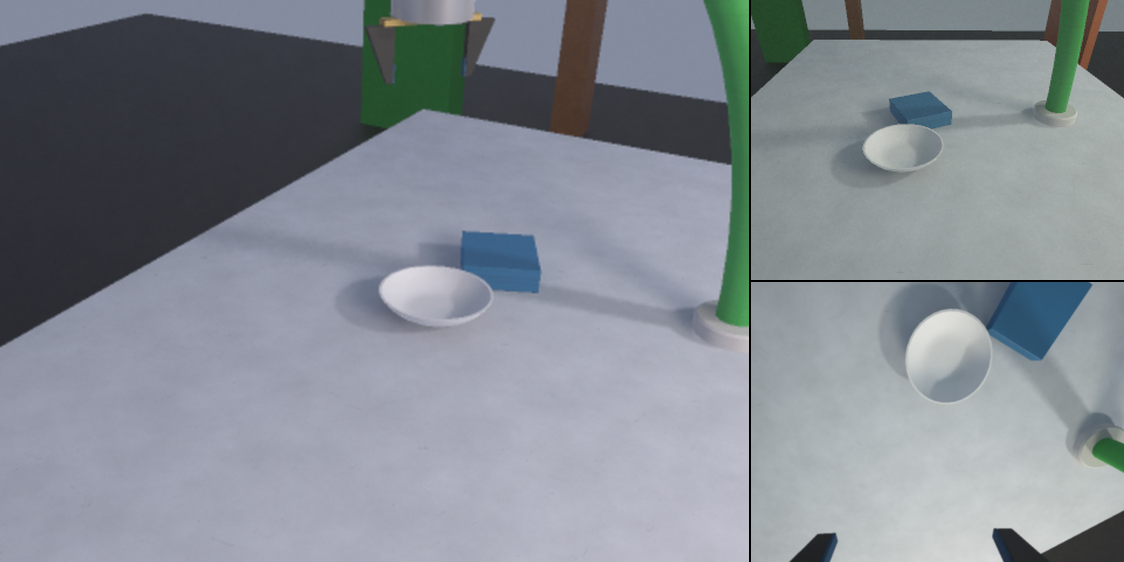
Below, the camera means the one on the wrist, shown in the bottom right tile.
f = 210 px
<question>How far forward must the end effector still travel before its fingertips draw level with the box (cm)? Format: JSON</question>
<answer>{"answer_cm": 27.6}</answer>
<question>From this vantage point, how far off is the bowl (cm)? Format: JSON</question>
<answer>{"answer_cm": 33.9}</answer>
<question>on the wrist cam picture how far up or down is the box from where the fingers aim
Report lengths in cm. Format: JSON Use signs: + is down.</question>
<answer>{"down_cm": -12.8}</answer>
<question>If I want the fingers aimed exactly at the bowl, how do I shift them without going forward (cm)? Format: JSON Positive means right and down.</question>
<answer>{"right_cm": 6.2, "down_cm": -7.3}</answer>
